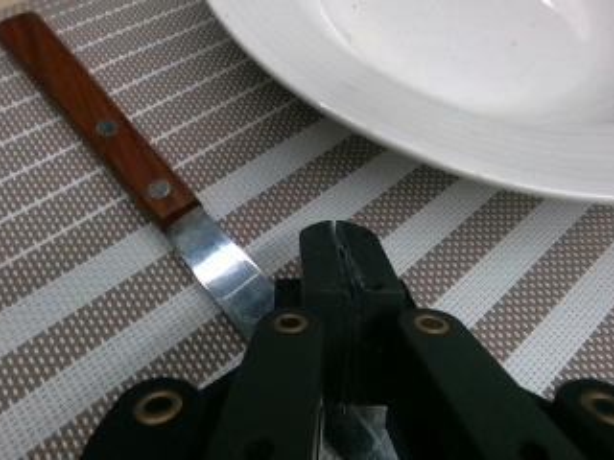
Q1. Let me know the depth of point (x=242, y=154). Answer in a sentence.
A1. The picture puts point (x=242, y=154) at a depth of 0.130 m.

Q2. Would you say point (x=54, y=123) lies more than 0.09 m from where the camera is?
A2. yes

Q3. If I drew a straight line from point (x=33, y=345) to point (x=244, y=150), how long would it be? Answer in a sentence.
A3. Between point (x=33, y=345) and point (x=244, y=150), the distance is 0.078 m.

Q4. I'd like the distance from the camera to point (x=110, y=403). Answer in a sentence.
A4. The depth of point (x=110, y=403) is 0.095 m.

